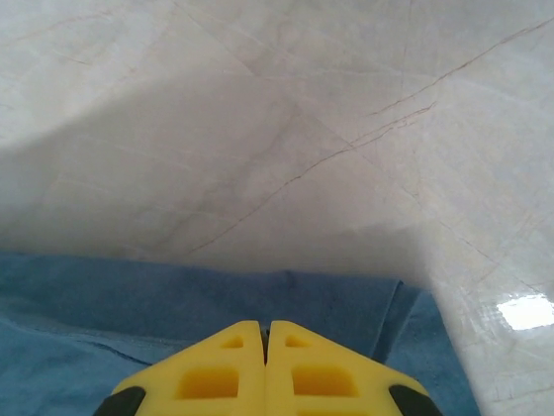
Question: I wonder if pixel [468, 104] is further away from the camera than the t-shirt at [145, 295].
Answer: no

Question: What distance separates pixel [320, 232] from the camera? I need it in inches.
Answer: It's roughly 6.1 in from the lens.

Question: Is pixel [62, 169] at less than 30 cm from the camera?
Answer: yes

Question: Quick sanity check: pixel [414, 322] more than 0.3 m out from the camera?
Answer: no

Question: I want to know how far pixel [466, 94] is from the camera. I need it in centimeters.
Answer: The depth is 13.3 cm.

